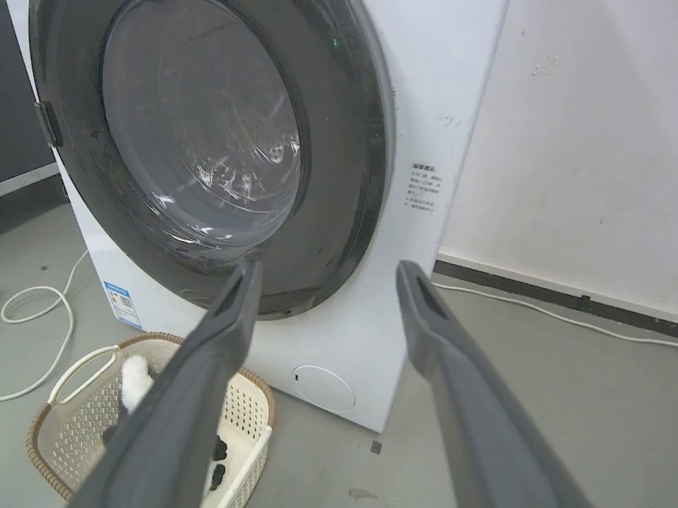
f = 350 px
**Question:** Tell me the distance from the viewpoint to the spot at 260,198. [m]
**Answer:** 0.465 m

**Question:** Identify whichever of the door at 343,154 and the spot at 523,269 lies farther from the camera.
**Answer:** the spot at 523,269

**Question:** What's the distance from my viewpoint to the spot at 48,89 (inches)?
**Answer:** 16.6 in

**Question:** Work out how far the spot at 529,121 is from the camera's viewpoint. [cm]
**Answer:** 74.5 cm

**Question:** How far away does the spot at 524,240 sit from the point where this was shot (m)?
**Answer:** 0.887 m

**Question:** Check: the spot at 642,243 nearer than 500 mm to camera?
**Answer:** no

